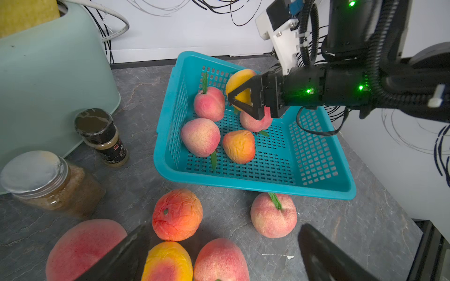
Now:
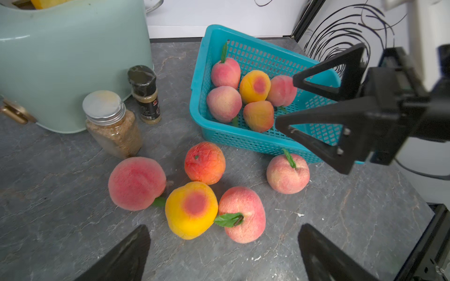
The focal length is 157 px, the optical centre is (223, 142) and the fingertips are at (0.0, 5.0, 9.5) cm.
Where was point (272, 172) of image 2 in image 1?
[256, 216]
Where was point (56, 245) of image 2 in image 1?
out of view
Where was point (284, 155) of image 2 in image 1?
[269, 195]
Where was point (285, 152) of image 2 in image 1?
[269, 193]
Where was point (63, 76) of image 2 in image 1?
out of view
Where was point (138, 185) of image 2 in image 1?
[85, 268]
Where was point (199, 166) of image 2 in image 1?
[168, 225]
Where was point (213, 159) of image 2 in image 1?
[186, 214]
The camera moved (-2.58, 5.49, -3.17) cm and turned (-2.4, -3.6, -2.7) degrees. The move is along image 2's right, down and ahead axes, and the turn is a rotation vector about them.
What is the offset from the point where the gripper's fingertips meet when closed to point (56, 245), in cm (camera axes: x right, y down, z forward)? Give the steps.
In image 1: out of view, so can't triangulate
Depth by eye: about 21.3 cm
Right of the camera: about -22.8 cm
Down from the camera: about 13.1 cm
Offset = (right, down, depth) - fingertips = (-22.8, 13.1, 21.3) - (0.0, 5.0, 9.5) = (-22.8, 8.1, 11.8) cm
Between the fingers? no
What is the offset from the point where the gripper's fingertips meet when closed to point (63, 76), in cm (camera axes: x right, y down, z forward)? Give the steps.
In image 1: out of view, so can't triangulate
Depth by eye: about 20.0 cm
Right of the camera: about -20.4 cm
Down from the camera: about -7.9 cm
Offset = (right, down, depth) - fingertips = (-20.4, -7.9, 20.0) - (0.0, 5.0, 9.5) = (-20.4, -12.9, 10.5) cm
Between the fingers? no
